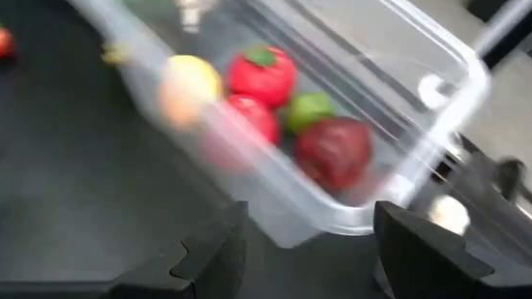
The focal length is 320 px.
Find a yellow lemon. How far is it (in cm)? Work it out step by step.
Pixel: (191, 85)
Edge pixels: (166, 68), (204, 107)
Span in pixels = √((204 - 166)² + (107 - 68)²) = 54 px
Real span ≈ 3.0 cm
Depth = focal length × real span / span in pixels = 320 × 3.0 / 54 = 17.8 cm
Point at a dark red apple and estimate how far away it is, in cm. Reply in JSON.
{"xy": [333, 143], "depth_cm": 27.3}
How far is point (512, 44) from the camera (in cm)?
133.9
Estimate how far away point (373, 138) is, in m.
0.371
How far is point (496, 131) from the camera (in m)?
1.724
